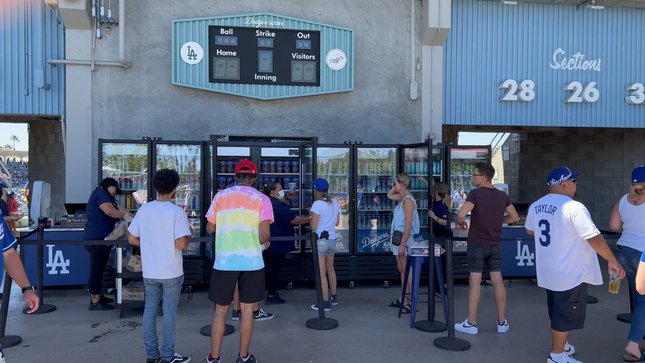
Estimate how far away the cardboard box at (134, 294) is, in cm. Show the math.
Edges: (121, 293), (144, 294)
Actual size ≈ 28.7 cm
Size in pixels = √((144 - 121)² + (294 - 293)²) = 23 px
Focal length ≈ 490 px
Depth = focal length × actual size / size in pixels = 490 × 28.7 / 23 = 611.4 cm
